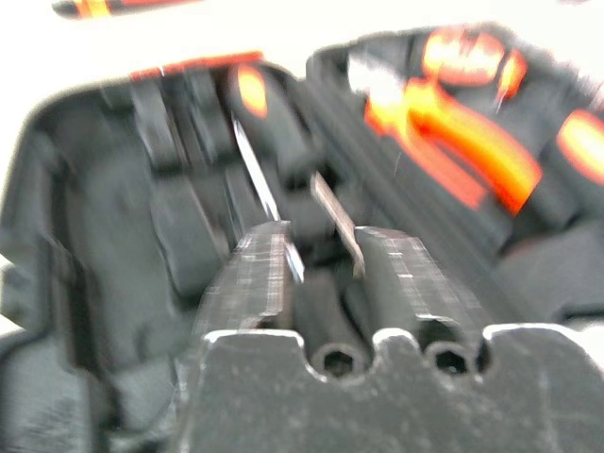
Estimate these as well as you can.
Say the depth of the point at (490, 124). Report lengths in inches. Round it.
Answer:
8
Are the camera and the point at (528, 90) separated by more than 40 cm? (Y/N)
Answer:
N
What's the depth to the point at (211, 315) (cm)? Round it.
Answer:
7
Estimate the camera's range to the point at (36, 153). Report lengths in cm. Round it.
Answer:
17
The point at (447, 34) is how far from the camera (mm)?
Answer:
251
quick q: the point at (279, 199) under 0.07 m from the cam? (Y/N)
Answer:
N
